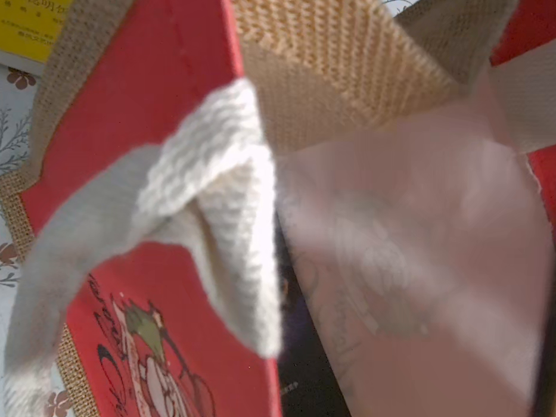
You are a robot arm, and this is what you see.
the depth at the spot at (x=161, y=15) in cm?

7.1

Depth of the spot at (x=55, y=410) from the viewer in cm?

24.4

Can you estimate how far the spot at (x=308, y=17) is from the spot at (x=478, y=18) in cm?

5.7

Who's farther from the camera here, the spot at (x=164, y=15) or the spot at (x=22, y=91)?

spot at (x=22, y=91)

What's the z-distance of the spot at (x=231, y=136) from the camera in cm?

6.2

How far off is the spot at (x=308, y=17) from whoever took this picture in cm?

8.3

What's the camera's distance to the spot at (x=478, y=18) in cm?

11.1

Tell me how far it is between the spot at (x=161, y=15) and the spot at (x=55, y=410). Measure in cm.

25.7

